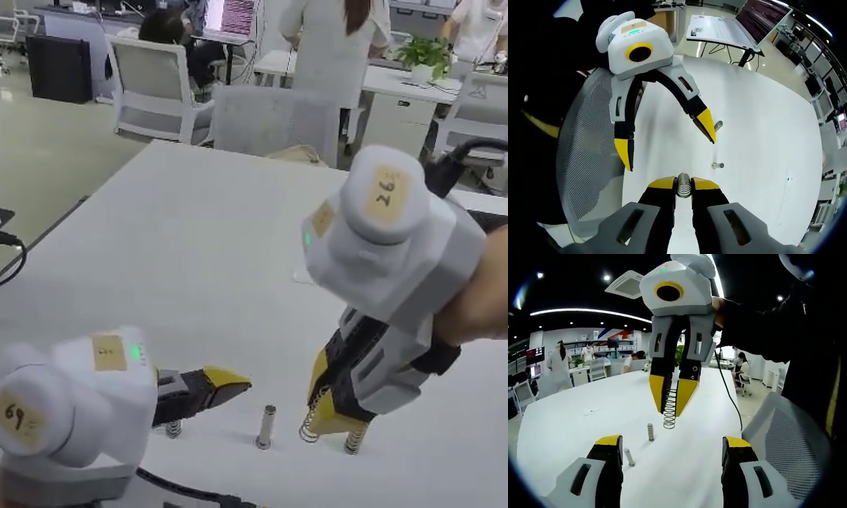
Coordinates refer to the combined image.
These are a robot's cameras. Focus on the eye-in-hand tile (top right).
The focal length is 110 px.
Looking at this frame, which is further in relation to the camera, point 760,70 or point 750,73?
point 760,70

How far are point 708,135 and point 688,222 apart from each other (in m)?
0.26

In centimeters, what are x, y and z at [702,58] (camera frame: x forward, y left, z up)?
(41.4, -8.8, 31.2)

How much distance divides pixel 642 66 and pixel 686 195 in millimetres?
147

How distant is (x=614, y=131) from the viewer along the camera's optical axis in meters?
0.13

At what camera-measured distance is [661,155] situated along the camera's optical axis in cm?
28.6

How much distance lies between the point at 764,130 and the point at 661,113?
352 mm

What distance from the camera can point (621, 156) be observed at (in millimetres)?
131

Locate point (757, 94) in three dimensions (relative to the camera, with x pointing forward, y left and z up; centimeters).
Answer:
(36.4, -30.7, 14.1)

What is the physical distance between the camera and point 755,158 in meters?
0.29

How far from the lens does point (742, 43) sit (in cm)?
25.6

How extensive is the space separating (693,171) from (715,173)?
6.1cm

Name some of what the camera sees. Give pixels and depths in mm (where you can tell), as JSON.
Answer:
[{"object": "mesh chair", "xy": [587, 148]}, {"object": "steel spring", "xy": [684, 191], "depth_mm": 99}, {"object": "bare metal pin", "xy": [716, 166], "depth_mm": 246}]

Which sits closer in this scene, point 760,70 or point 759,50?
point 759,50

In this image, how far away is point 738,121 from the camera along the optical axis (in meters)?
0.32

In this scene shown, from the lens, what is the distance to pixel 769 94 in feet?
1.22

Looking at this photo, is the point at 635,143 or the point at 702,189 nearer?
the point at 702,189

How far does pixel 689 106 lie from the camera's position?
14.0 cm
